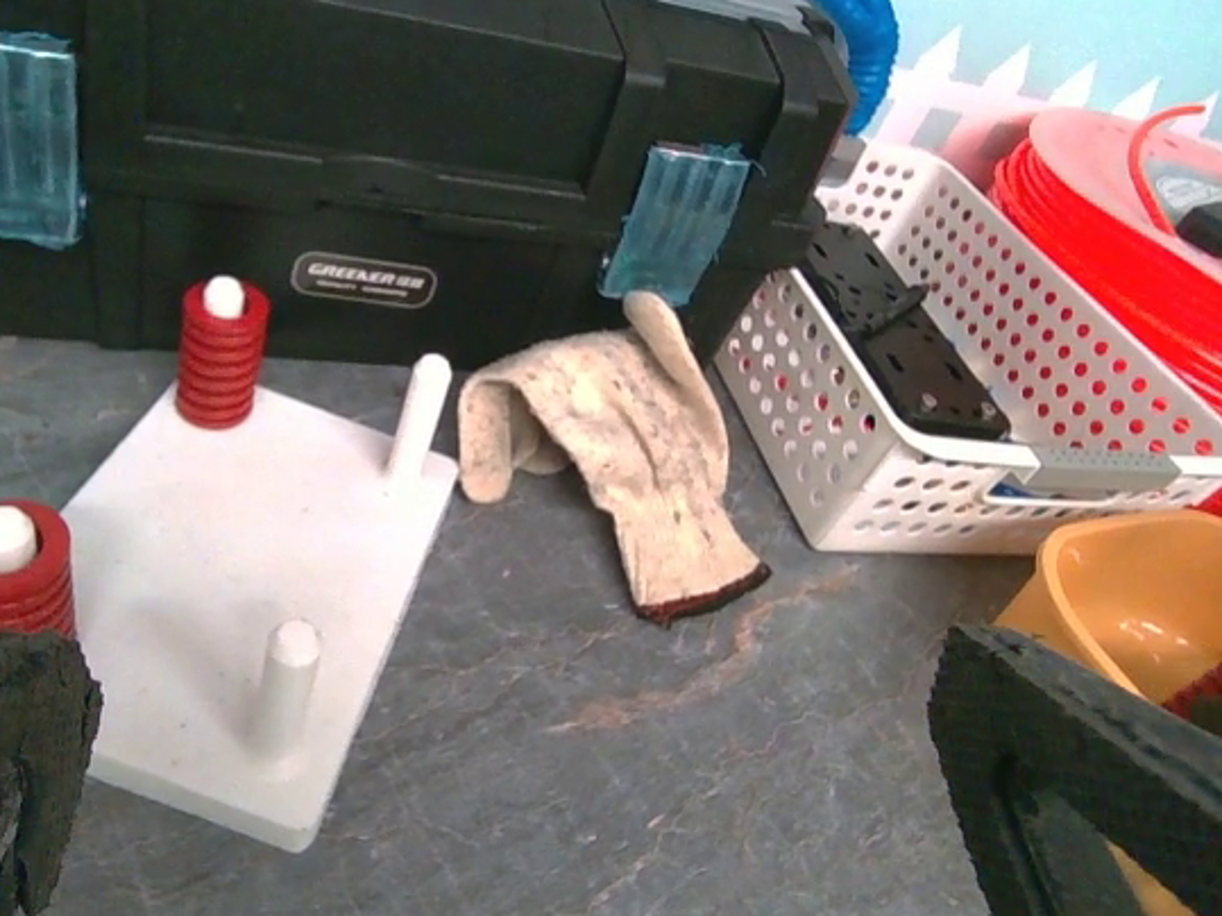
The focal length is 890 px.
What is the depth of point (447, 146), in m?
0.338
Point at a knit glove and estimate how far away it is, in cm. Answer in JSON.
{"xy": [622, 406], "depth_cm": 37.4}
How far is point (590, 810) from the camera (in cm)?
28.6
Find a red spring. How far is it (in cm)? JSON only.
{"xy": [28, 601], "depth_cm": 22.9}
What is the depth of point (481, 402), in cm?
36.8
